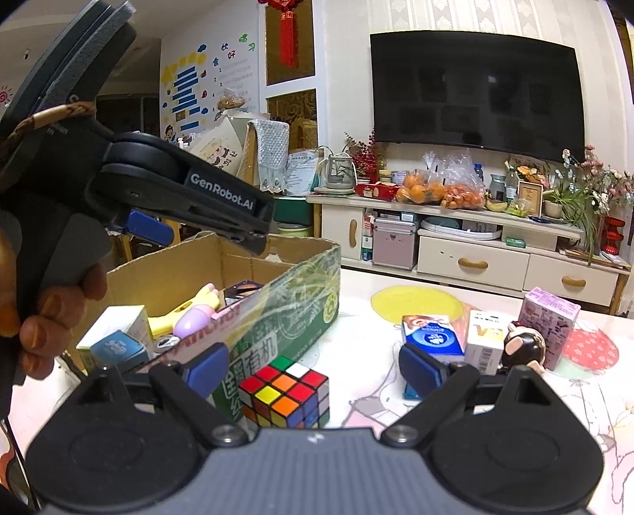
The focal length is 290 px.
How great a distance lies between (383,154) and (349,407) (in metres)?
1.50

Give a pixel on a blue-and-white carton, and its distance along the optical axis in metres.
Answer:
(432, 336), 0.247 metres

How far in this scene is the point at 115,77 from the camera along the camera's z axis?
2436mm

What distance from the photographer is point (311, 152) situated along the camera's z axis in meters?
1.63

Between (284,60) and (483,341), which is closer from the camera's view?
(483,341)

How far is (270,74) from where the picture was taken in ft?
5.18

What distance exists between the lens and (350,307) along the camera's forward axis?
40.4 centimetres

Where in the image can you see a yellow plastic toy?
(186,307)

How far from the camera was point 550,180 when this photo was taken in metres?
1.05

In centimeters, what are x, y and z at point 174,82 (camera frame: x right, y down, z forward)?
(-128.6, -175.5, 200.9)

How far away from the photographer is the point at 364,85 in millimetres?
1370

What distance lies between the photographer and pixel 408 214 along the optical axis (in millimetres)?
1249

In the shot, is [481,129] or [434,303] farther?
[481,129]

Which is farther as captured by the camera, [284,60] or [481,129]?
[284,60]

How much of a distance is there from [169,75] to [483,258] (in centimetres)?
289.9

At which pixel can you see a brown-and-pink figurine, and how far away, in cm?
[523,345], 20.4 cm

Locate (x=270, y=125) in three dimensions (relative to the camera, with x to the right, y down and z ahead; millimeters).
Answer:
(-251, -827, 1445)

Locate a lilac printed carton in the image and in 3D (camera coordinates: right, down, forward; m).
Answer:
(548,321), at (0.246, 0.046, 0.239)

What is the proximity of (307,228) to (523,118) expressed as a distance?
1.31 meters

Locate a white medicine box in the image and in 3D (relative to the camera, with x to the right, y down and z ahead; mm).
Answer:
(484, 340), at (142, 54, 218)

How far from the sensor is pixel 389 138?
4.574ft

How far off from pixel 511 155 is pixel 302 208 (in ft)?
3.80

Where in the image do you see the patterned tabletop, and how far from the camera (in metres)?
(364, 380), 0.270 metres
